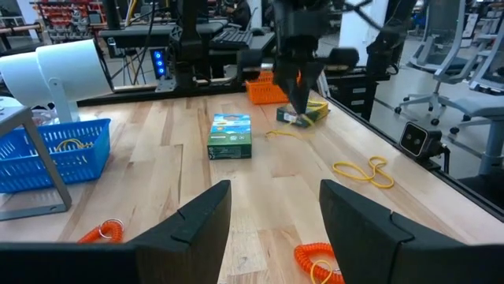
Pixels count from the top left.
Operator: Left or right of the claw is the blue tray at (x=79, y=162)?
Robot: It's left for the blue tray at (x=79, y=162).
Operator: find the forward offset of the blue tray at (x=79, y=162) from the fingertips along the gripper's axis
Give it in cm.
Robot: Roughly 22.9cm.
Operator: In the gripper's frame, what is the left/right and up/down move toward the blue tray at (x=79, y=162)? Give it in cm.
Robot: Go 25.7cm left and 9.1cm down.
